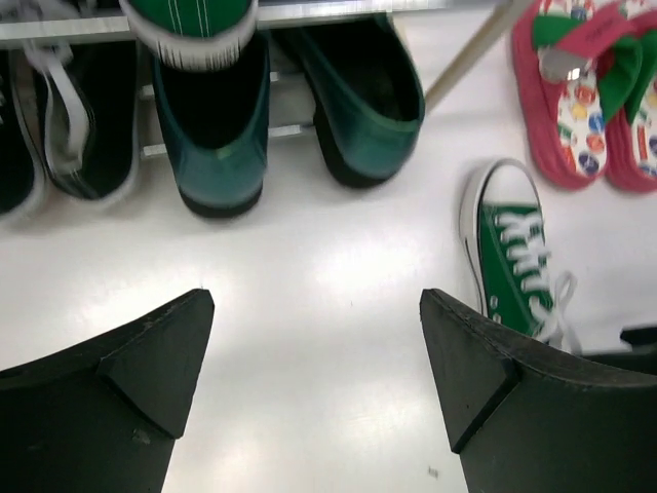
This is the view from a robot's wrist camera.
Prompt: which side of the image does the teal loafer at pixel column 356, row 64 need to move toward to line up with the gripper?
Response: left

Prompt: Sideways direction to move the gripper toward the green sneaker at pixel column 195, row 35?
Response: left

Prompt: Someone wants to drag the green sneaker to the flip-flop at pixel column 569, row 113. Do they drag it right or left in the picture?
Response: right

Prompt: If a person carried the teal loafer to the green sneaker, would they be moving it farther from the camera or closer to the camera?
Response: closer

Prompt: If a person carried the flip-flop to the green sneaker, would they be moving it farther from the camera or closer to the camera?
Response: closer

